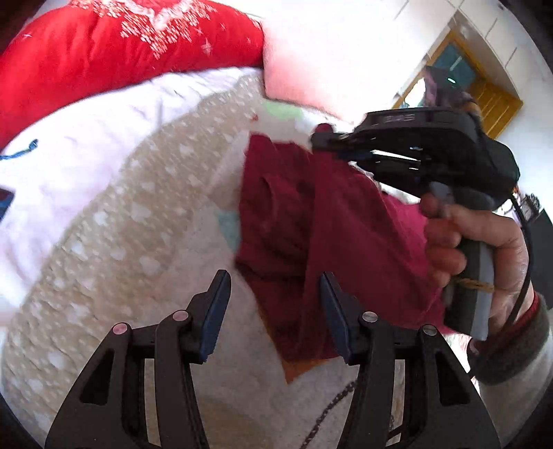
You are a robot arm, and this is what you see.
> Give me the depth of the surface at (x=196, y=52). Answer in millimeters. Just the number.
291
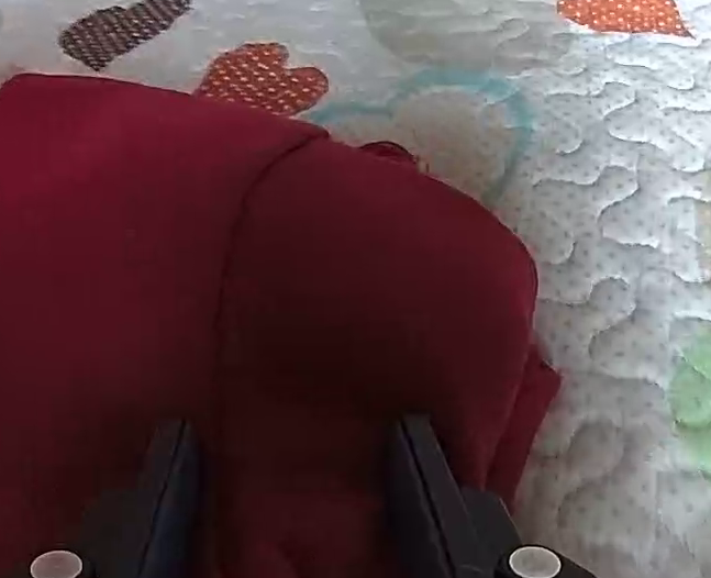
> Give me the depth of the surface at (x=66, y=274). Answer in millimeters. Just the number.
151
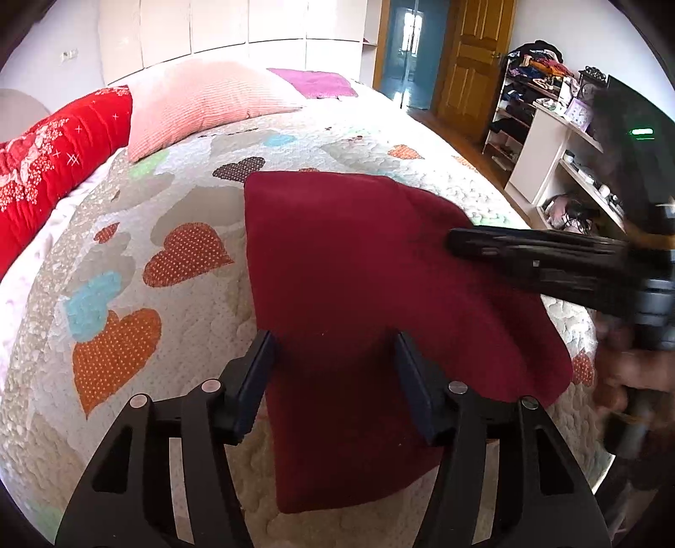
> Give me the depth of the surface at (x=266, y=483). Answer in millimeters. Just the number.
114
